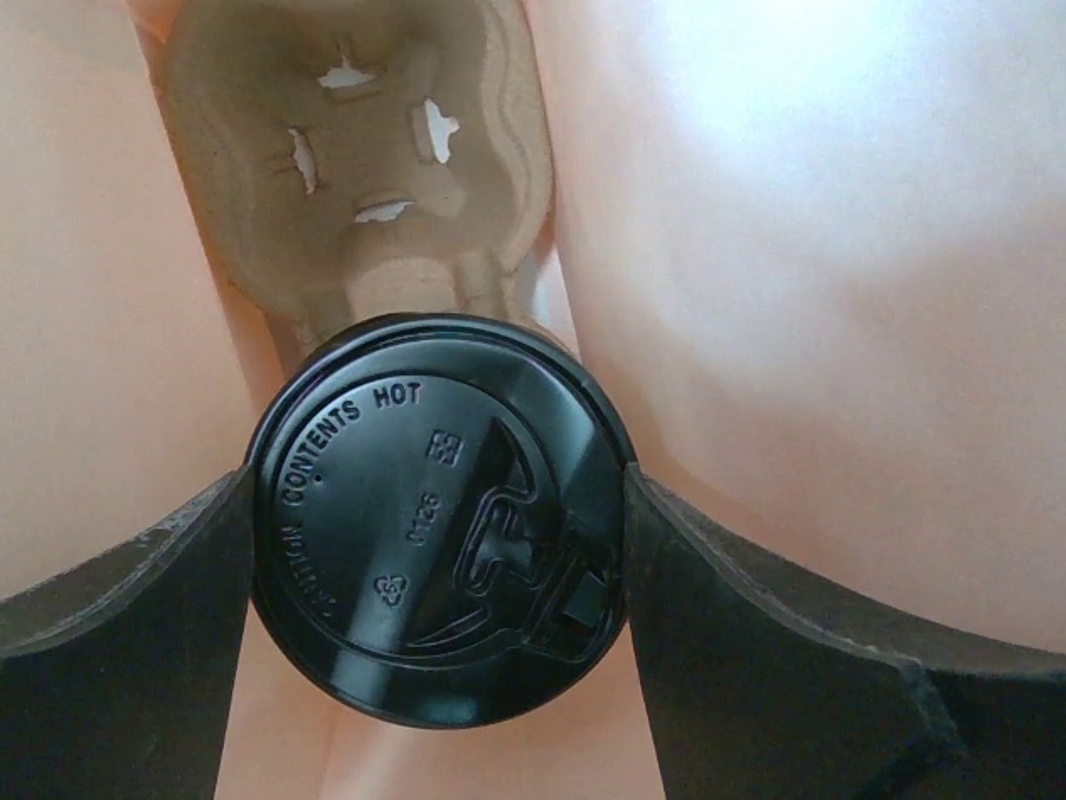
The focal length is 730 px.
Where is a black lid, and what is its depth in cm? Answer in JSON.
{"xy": [438, 453], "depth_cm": 13.9}
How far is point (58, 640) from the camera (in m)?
0.069
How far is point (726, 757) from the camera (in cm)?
9.1
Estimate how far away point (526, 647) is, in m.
0.145
